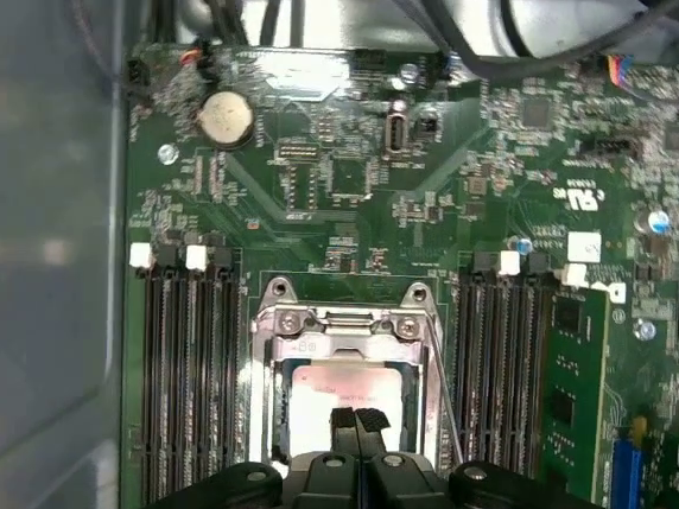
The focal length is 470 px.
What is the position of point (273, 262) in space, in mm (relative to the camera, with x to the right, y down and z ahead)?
(-26, 3, 188)

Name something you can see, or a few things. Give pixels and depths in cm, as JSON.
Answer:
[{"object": "cover", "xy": [343, 323], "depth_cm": 18.4}, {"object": "chip", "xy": [334, 381], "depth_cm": 18.3}, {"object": "green board", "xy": [343, 196], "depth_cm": 18.8}]

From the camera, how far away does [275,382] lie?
18.6 centimetres

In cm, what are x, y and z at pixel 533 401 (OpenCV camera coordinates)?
(7.7, 5.8, 18.9)

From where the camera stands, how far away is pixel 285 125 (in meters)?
0.19

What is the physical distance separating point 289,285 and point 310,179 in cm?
4.3

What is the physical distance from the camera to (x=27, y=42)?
0.12 metres

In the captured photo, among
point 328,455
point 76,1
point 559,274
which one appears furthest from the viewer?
point 559,274

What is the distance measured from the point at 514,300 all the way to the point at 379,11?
0.436ft

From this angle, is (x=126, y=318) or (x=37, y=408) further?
(x=126, y=318)

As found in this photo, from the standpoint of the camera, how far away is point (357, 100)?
18.7cm

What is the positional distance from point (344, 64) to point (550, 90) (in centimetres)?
8.3

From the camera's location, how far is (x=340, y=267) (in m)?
0.19

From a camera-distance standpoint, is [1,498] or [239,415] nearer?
[1,498]

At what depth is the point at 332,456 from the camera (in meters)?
0.12

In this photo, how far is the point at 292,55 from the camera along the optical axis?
18.5cm

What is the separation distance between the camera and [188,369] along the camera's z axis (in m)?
0.19

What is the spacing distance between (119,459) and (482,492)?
0.15m
